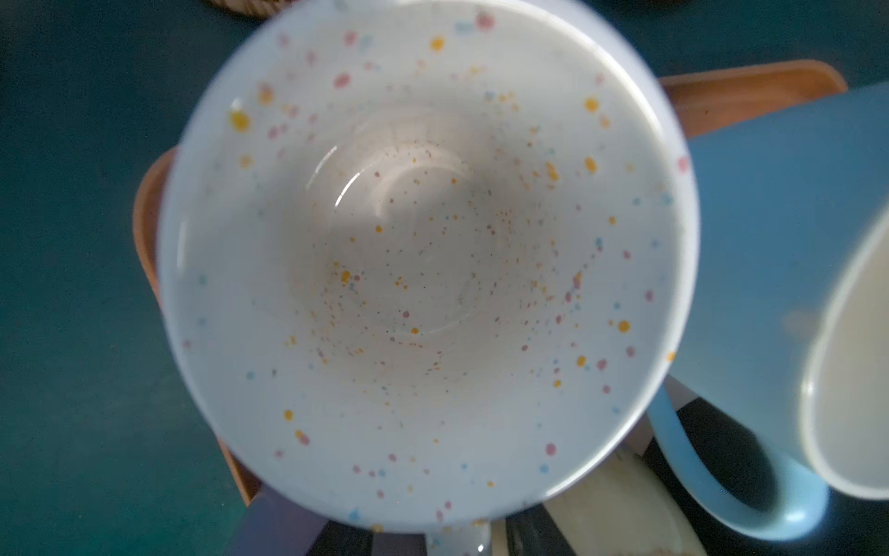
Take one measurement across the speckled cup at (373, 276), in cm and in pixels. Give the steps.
Physical span ~ 8.7 cm
Opposite edges: (160, 276), (694, 276)
Span in pixels = 694 - 160 = 534 px
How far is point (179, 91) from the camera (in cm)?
11.5
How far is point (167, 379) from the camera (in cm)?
14.6
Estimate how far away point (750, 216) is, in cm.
6.8
